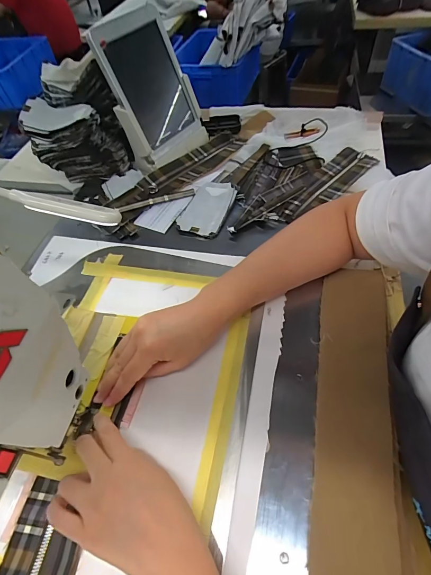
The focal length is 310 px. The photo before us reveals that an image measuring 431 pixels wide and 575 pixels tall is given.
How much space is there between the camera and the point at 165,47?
53.0 cm

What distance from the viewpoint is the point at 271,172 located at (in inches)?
22.16

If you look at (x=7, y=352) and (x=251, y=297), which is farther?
(x=251, y=297)

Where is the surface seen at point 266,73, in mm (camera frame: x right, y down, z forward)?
(374, -1563, 2301)

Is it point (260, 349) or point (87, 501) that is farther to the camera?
point (260, 349)

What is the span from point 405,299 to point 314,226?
16.7cm

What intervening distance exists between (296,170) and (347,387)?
1.272ft

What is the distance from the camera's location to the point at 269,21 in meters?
1.721

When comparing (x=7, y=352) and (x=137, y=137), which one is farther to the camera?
(x=137, y=137)

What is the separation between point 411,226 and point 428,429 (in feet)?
0.616

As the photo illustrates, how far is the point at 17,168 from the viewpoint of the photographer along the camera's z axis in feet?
2.364

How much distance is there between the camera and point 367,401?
333 mm

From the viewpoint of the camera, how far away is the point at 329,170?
575 millimetres

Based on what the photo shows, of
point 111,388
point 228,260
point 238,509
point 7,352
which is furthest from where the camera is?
point 228,260

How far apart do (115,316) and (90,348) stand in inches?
2.04

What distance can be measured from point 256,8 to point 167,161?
5.704ft

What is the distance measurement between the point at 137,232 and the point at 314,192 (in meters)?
0.306

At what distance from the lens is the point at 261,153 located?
61.4 centimetres

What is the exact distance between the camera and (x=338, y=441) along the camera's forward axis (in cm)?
31.4

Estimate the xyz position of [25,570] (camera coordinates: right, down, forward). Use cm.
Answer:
(-16.9, 25.2, 27.9)

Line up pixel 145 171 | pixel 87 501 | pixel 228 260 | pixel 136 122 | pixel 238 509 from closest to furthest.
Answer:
pixel 87 501 < pixel 238 509 < pixel 228 260 < pixel 136 122 < pixel 145 171

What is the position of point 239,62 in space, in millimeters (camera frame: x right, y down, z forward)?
(118, -1102, 1538)

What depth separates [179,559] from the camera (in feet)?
0.787
